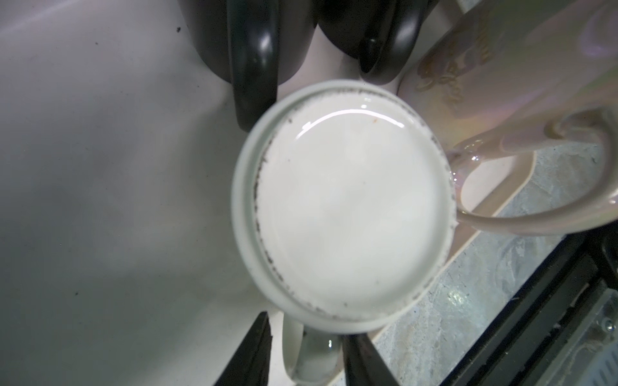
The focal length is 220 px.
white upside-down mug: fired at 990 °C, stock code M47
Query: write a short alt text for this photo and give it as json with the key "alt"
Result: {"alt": "gripper fingers around the handle of an upside-down white mug, with black and pearly pink mugs nearby"}
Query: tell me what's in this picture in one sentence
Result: a close view from above of an upside-down white mug in a pale tray, with dark mugs and a shiny pinkish mug beside it and black gripper fingers near its handle.
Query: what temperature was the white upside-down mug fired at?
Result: 990 °C
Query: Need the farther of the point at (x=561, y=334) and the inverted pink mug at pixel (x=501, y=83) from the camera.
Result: the point at (x=561, y=334)
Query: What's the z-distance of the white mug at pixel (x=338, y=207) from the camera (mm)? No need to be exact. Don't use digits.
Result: seventy millimetres
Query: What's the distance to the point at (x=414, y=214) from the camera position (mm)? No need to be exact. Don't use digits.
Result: seventy-six millimetres
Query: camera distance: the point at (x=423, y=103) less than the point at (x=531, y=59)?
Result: nope
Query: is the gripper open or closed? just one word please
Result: open
